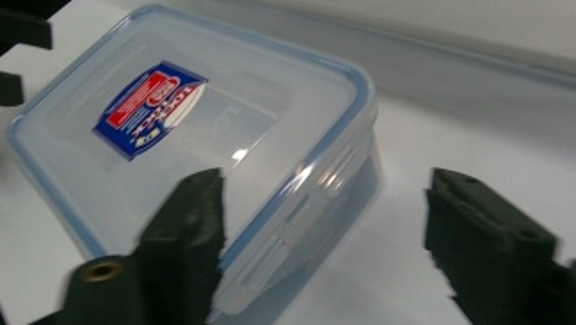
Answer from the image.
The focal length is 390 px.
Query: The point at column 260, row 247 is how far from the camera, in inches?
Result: Around 5.1 in.
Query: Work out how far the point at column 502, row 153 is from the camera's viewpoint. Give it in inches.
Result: Around 7.4 in.
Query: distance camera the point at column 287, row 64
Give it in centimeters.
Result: Around 17.6 cm.
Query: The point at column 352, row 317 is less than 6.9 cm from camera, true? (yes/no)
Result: No.
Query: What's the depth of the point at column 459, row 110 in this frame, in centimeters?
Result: Around 21.0 cm.
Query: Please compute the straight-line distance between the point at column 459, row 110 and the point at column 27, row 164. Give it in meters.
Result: Around 0.230 m.
